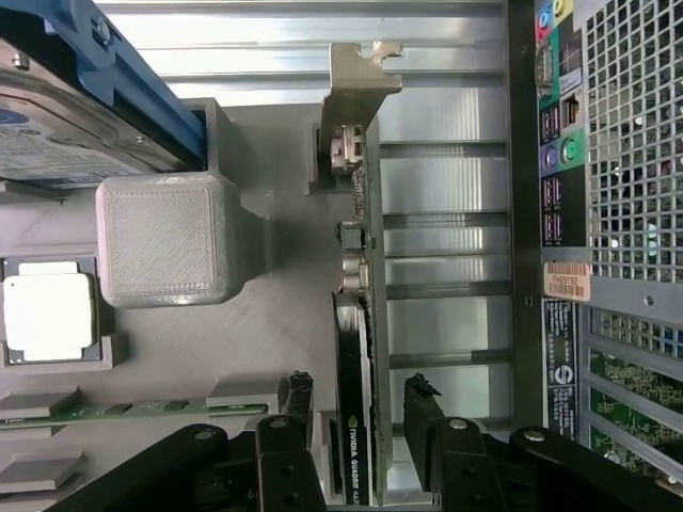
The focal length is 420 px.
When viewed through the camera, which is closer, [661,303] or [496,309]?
[661,303]

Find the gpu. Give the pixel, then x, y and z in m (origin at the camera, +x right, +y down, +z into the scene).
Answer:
(359,341), at (0.007, 0.030, 0.155)

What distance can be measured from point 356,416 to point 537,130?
6.79 inches

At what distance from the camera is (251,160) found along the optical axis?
0.227 meters

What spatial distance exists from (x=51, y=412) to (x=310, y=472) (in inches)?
7.23

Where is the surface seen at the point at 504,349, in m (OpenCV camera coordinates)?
(0.095, 0.051, 0.242)

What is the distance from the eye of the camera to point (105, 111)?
4.41 inches

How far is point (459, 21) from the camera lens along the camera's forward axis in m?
0.234

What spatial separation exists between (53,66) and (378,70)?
74 millimetres

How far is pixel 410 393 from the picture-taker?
141 millimetres

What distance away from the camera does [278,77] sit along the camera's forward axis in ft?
0.761

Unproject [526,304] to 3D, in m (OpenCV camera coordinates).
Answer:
(0.100, 0.023, 0.224)

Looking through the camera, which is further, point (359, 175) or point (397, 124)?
point (397, 124)

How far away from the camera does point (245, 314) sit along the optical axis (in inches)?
9.02

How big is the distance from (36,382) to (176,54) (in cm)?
19.2

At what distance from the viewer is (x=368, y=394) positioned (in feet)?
0.511

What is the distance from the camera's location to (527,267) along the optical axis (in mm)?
223

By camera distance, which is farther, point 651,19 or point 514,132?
point 514,132
